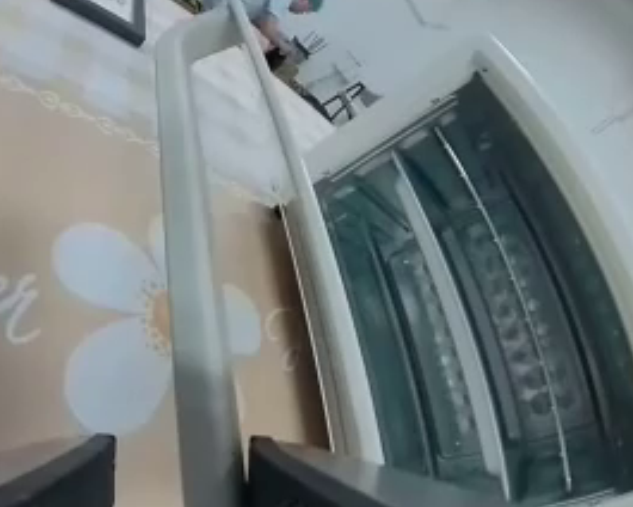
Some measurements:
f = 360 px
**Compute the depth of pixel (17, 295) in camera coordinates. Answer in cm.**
14.0 cm.

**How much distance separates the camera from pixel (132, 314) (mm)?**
199 mm.

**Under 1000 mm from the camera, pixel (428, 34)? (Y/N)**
N.

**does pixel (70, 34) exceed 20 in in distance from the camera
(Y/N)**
N.

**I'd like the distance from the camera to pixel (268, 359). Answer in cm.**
29.8 cm.

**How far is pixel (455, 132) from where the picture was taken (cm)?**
35.6 cm.

